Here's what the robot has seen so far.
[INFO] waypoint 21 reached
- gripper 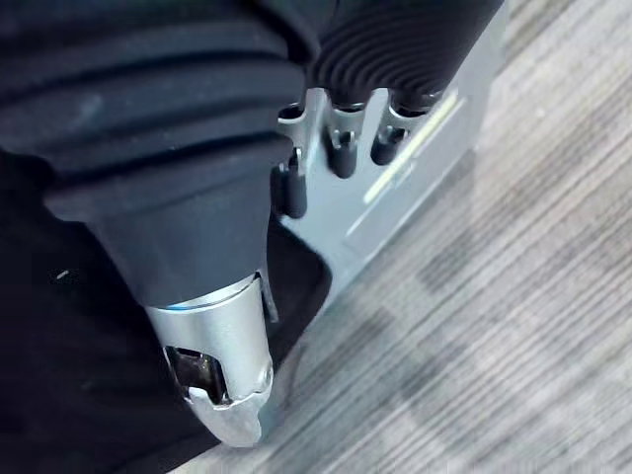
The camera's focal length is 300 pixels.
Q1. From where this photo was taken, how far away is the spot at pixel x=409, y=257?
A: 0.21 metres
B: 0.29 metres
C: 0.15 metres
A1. B

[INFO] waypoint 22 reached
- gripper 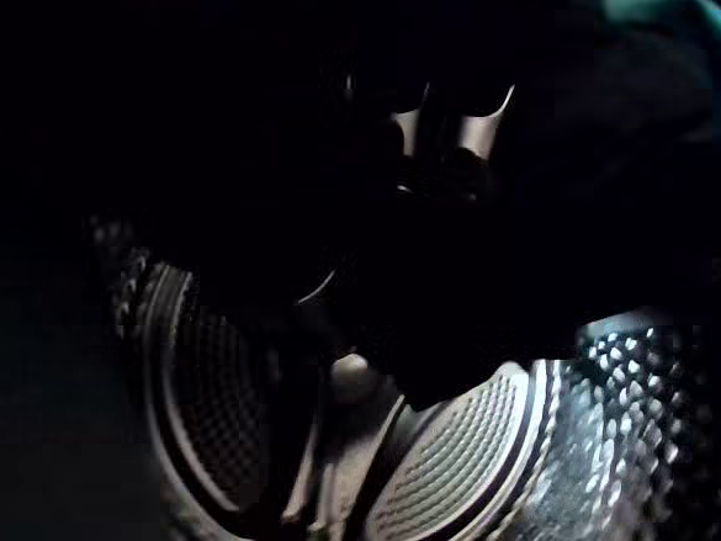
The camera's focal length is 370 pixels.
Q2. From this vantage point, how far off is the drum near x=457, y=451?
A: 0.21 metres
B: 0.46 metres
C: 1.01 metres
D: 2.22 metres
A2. B

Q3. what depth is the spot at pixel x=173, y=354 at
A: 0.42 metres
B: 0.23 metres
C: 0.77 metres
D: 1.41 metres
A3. A

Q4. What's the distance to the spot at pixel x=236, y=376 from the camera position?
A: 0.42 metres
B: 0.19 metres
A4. A

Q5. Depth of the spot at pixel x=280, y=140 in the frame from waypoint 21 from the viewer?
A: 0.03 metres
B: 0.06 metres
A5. B

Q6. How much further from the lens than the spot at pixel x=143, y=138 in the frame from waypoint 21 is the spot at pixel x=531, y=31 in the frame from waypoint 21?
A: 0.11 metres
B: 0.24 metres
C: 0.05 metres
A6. B

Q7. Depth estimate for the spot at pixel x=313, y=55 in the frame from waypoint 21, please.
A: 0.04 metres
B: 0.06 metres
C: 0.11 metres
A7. B

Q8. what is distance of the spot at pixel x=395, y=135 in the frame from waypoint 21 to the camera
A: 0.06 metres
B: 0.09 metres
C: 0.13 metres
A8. C

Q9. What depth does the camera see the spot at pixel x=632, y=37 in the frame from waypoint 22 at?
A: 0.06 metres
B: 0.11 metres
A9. A

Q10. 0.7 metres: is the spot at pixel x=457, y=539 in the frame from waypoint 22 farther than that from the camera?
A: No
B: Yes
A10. A

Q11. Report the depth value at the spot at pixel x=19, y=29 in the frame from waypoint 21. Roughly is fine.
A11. 0.04 metres

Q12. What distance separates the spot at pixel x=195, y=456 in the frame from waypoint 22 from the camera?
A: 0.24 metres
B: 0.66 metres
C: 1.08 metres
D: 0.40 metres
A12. D

